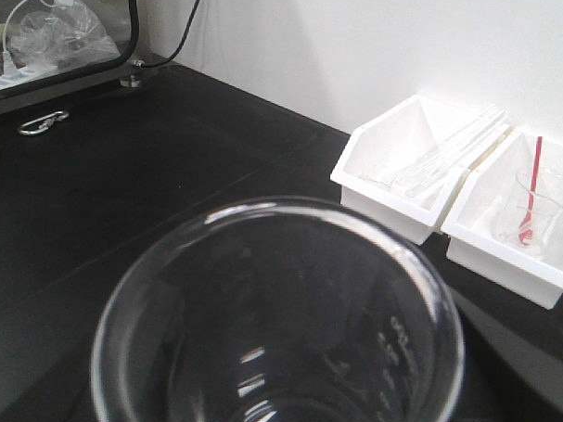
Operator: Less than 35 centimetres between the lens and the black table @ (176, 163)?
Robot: no
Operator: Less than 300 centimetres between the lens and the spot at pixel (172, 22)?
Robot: yes
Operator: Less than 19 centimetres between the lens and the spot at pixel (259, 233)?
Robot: yes
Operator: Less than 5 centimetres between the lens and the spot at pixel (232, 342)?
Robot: no
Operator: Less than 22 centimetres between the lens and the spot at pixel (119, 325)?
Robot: yes
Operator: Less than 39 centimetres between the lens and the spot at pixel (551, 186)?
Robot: no
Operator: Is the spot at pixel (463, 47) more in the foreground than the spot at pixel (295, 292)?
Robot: no
